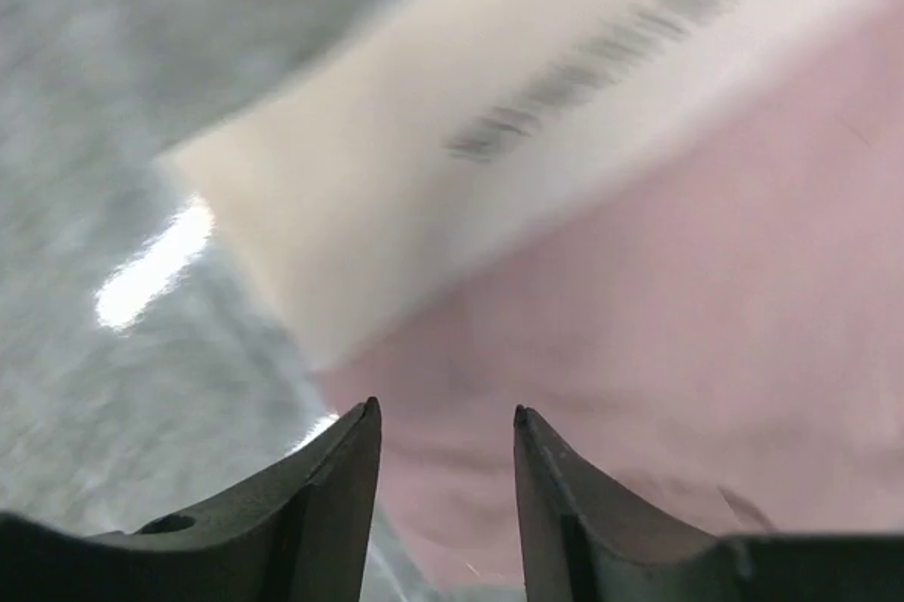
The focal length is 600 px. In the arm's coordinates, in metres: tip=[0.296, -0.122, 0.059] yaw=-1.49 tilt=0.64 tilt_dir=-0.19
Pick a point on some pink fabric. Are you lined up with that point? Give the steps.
Pink fabric: pixel (737, 332)
Spot straight below the gripper: (422, 357)
Error right in the image ≈ 0.117 m
Error up in the image ≈ 0.006 m
Image right, in the arm's axes = (cos(yaw), sin(yaw)) = (cos(-1.49), sin(-1.49)) = (0.081, -0.997)
Image up, in the arm's axes = (-sin(yaw), cos(yaw)) = (0.997, 0.081)
Move = error right × image right + error up × image up = 0.117 × (0.081, -0.997) + 0.006 × (0.997, 0.081) = (0.015, -0.116) m
Target = tip + move = (0.296, -0.122) + (0.015, -0.116) = (0.311, -0.238) m
Length of the move = √(0.015² + (-0.116)²) = 0.117 m
Lined up (within 0.02 m)? 0.117 ≥ 0.02, so no
